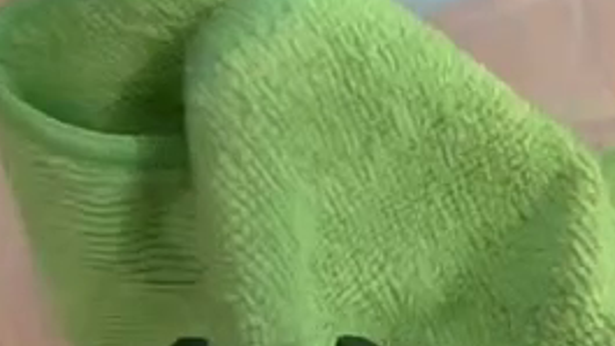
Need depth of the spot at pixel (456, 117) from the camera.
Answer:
0.131 m
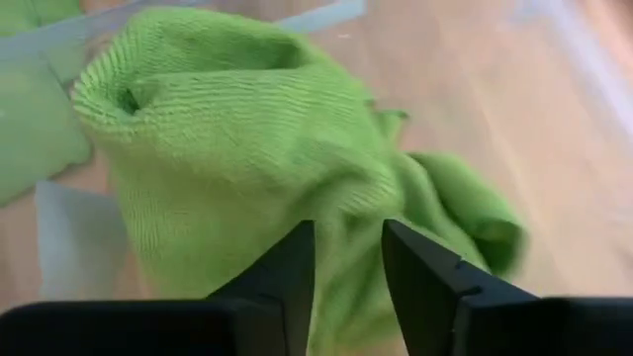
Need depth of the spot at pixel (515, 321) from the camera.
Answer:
0.045 m
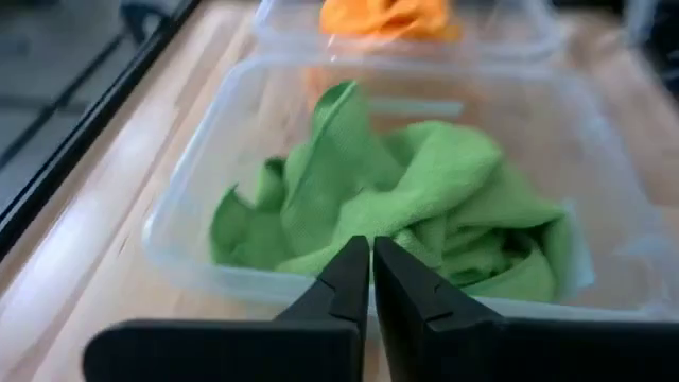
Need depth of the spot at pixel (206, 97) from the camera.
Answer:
0.460 m
